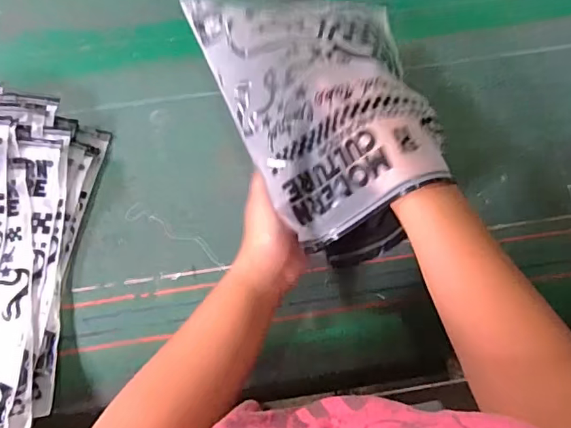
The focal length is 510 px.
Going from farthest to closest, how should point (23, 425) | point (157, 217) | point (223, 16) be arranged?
point (157, 217) → point (223, 16) → point (23, 425)

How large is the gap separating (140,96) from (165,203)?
15.1cm

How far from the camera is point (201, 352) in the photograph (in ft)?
1.29

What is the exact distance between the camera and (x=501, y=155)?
0.58 meters

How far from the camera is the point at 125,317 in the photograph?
530 mm

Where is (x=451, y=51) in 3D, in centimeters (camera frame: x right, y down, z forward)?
(20.7, -20.2, 63.5)

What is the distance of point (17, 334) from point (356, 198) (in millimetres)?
353

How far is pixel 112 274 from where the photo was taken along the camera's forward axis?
1.777ft

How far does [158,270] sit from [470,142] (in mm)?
382

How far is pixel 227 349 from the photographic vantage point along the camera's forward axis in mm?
401

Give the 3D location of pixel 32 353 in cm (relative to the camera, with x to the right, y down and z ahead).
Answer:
(-24.1, 13.3, 48.9)

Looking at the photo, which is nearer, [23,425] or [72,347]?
[23,425]

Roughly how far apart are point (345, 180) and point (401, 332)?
0.20 metres

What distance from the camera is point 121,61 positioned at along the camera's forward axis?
64.5 cm

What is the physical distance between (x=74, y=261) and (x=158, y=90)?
0.759 ft

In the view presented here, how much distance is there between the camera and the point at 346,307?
1.752 feet

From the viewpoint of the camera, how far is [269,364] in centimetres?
53.0

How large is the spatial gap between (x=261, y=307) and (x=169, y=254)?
0.17m

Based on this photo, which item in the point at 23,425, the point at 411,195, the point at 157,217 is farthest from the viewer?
the point at 157,217

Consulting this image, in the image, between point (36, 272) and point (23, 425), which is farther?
point (36, 272)

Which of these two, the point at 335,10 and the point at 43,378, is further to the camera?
the point at 335,10

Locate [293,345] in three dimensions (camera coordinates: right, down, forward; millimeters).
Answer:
(8, 137, 533)

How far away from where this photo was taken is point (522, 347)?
341mm
